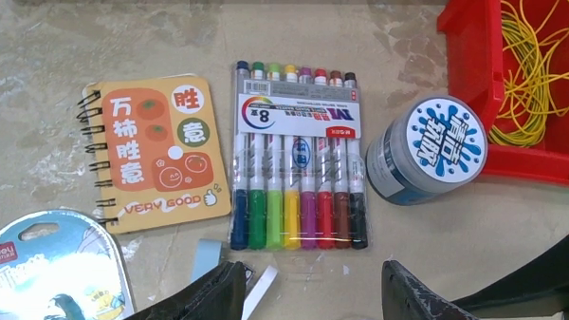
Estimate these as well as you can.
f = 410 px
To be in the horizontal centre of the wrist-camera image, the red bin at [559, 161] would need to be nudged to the left.
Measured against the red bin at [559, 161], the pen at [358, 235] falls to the left in the image.
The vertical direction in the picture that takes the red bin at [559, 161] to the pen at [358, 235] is down.
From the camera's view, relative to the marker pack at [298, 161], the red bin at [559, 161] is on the right.
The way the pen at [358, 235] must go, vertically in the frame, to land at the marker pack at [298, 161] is up.
